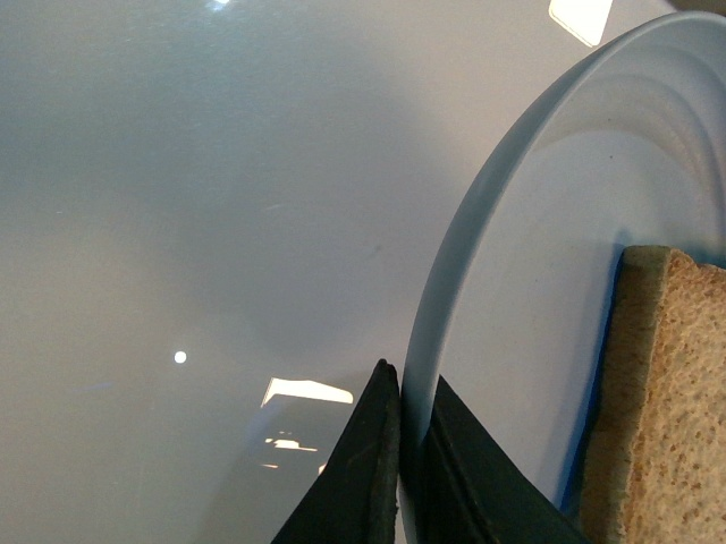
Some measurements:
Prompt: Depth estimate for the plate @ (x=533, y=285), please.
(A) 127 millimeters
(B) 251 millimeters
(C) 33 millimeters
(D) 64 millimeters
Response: (A) 127 millimeters

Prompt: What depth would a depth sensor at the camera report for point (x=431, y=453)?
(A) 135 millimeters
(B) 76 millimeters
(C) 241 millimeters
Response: (B) 76 millimeters

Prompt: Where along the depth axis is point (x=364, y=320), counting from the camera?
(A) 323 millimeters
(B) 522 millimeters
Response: (A) 323 millimeters

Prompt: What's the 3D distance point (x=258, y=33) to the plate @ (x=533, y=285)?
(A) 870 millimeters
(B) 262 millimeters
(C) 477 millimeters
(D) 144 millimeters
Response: (B) 262 millimeters

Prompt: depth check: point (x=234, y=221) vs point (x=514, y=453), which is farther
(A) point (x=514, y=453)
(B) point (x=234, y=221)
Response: (B) point (x=234, y=221)

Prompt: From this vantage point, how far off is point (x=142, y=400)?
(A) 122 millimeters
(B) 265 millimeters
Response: (B) 265 millimeters

